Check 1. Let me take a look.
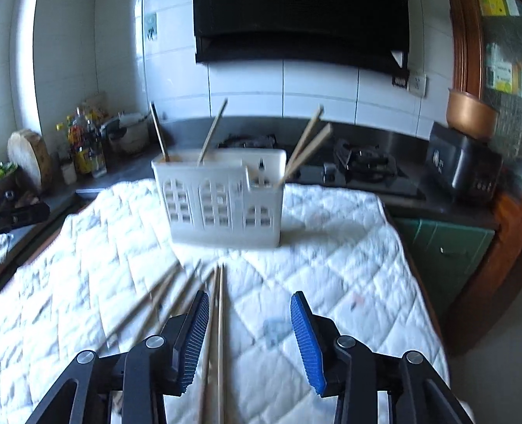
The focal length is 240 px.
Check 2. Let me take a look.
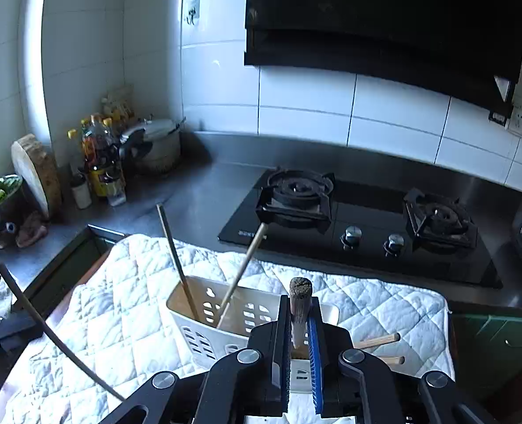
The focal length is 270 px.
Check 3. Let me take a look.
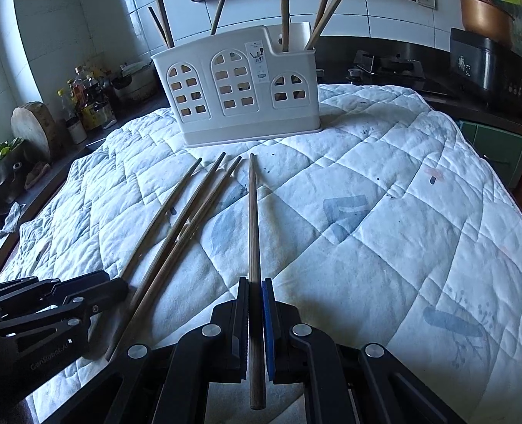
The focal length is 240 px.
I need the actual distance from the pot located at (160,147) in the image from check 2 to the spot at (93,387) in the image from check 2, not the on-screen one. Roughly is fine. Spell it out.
eighty centimetres

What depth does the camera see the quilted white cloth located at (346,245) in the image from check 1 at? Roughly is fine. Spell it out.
thirty-nine centimetres

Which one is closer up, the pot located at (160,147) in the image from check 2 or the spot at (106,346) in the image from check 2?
the spot at (106,346) in the image from check 2

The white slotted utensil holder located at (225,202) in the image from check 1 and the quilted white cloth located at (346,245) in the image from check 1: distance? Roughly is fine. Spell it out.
twenty-two centimetres

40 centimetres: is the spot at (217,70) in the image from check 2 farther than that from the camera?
yes

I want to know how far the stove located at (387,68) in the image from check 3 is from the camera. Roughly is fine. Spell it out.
fifty-seven centimetres

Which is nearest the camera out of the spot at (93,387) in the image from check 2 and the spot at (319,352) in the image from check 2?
the spot at (319,352) in the image from check 2

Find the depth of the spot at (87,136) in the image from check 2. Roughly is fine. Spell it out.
seventy-five centimetres

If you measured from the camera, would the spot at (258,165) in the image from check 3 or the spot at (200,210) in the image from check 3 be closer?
the spot at (200,210) in the image from check 3

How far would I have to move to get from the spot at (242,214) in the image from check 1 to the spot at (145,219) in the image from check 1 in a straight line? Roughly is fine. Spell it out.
twenty-four centimetres

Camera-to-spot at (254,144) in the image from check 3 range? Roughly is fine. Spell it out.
twenty-eight centimetres

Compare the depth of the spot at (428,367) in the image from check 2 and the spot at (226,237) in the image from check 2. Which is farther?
the spot at (226,237) in the image from check 2

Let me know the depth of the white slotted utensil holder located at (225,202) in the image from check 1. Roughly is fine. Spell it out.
thirty-four centimetres

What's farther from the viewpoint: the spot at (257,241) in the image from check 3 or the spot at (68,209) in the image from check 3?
the spot at (68,209) in the image from check 3

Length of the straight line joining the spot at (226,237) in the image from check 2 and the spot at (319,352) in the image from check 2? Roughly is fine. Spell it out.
fifty-nine centimetres

